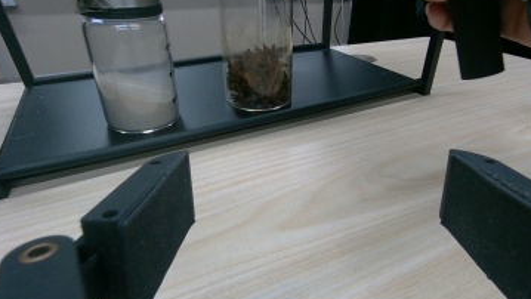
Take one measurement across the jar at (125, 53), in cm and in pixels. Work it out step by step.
Physical size ≈ 5.4 cm
Edge pixels: (91, 61), (168, 43)
Apparent size = √((168 − 91)² + (61 − 43)²) = 79 px
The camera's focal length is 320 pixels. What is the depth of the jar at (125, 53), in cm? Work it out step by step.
Distance from the camera = focal length × physical size / apparent size = 320 × 5.4 / 79 = 21.9 cm
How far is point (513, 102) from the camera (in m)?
0.349
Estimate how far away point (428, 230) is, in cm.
18.1
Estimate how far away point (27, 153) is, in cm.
22.5
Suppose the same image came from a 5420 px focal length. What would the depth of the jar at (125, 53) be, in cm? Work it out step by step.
Distance from the camera = focal length × physical size / apparent size = 5420 × 5.4 / 79 = 370.5 cm
